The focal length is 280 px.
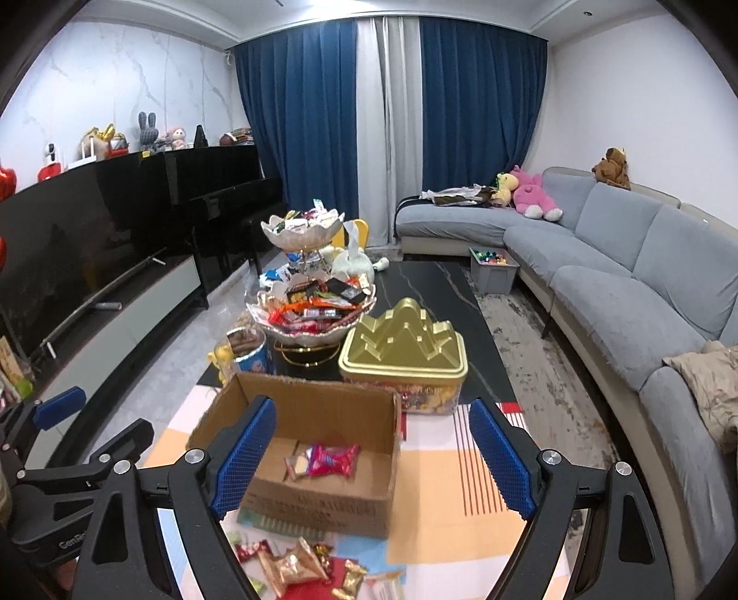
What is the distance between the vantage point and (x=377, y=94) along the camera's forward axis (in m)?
1.93

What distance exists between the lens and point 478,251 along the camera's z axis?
5.924ft

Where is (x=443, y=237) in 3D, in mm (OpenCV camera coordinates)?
(474, -539, 1818)

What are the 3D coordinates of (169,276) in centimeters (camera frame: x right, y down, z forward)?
(-113.8, -23.3, 128.5)

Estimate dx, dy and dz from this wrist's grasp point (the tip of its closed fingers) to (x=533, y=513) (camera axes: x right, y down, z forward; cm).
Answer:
(4.6, 2.0, -7.1)

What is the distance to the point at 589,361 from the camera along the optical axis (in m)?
0.85

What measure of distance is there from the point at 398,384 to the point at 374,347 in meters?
0.07

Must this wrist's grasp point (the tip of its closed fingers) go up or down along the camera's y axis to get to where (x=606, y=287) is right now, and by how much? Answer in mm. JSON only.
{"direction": "up", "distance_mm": 153}

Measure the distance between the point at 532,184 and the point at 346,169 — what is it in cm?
163.8

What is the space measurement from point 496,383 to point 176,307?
5.391ft

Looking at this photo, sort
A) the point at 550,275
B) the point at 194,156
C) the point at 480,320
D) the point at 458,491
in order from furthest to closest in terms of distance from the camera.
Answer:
the point at 194,156, the point at 550,275, the point at 480,320, the point at 458,491

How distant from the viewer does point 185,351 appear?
1.31 meters

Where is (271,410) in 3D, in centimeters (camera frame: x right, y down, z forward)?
(-4.4, 4.0, 11.3)

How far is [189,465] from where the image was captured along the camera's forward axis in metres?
0.07

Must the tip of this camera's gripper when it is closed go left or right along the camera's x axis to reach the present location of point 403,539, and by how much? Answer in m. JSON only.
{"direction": "right", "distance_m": 0.038}

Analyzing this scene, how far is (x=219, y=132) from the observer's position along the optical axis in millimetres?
2011

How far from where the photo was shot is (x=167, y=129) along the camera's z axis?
4.425ft

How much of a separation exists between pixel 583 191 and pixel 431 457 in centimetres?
218.9

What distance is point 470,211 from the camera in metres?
1.84

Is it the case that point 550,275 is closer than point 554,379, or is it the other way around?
point 554,379

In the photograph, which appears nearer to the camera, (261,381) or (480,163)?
(261,381)

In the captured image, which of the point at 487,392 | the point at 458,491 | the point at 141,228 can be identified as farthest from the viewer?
the point at 141,228

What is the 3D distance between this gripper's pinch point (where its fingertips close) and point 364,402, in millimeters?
229

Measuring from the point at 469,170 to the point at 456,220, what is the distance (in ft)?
3.19

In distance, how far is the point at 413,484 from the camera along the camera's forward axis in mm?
362

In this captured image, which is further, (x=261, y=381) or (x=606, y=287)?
(x=606, y=287)

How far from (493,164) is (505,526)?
9.042ft
